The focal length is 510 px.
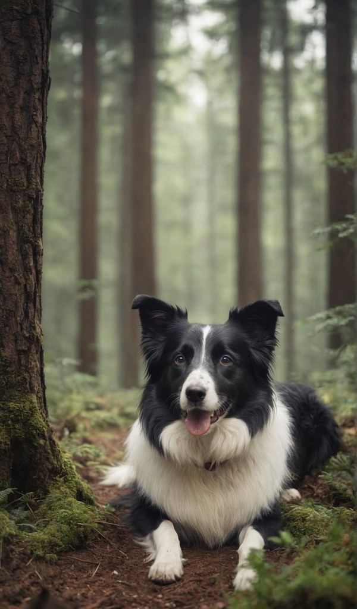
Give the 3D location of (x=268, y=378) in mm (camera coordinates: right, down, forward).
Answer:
(807, 663, 4539)

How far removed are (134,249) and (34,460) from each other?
1004cm

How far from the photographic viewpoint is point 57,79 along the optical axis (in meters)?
16.8

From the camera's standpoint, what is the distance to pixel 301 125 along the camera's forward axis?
20984 mm

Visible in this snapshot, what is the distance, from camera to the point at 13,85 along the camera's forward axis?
4004 millimetres

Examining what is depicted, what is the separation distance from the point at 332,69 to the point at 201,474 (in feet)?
30.3

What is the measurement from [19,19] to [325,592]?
14.6 ft

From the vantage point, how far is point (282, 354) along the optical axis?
22.1 metres

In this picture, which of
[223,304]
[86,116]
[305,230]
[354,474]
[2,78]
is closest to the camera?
[2,78]

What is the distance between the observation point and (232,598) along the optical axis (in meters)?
2.81

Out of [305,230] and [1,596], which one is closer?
[1,596]

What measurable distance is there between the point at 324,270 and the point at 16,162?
27591mm

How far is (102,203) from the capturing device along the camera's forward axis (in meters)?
25.2

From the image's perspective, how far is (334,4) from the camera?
404 inches

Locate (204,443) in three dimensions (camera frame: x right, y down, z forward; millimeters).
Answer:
(211, 1137, 4133)

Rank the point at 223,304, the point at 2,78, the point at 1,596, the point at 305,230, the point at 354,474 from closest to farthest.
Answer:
the point at 1,596
the point at 2,78
the point at 354,474
the point at 305,230
the point at 223,304

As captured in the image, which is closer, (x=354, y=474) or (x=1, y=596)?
(x=1, y=596)

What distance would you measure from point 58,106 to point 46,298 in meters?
9.86

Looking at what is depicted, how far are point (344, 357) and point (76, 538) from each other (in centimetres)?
500

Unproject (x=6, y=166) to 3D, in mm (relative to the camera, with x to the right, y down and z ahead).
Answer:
(-1354, -1088, 3986)

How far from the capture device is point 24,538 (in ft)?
11.8

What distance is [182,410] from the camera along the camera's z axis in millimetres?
4012
